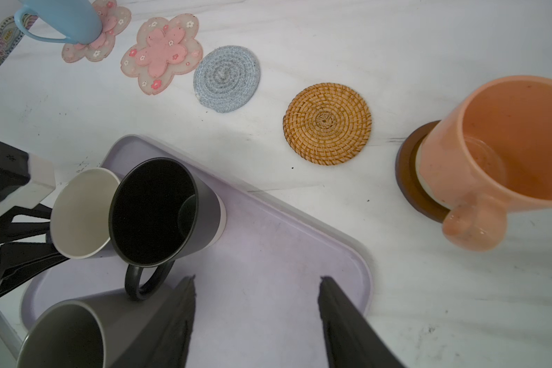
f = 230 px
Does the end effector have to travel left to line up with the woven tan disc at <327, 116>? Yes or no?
No
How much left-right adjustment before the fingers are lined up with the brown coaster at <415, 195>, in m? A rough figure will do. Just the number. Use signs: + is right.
0.17
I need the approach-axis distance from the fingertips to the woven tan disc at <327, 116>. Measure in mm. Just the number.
232
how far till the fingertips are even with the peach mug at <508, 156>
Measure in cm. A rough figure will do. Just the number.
14
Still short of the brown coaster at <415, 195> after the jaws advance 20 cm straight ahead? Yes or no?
No
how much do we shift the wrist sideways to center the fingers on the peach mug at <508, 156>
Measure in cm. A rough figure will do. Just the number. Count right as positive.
24
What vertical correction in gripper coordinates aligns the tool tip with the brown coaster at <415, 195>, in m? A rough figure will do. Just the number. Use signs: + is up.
-0.05
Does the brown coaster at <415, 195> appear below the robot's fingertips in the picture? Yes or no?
No
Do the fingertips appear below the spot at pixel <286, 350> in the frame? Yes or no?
No
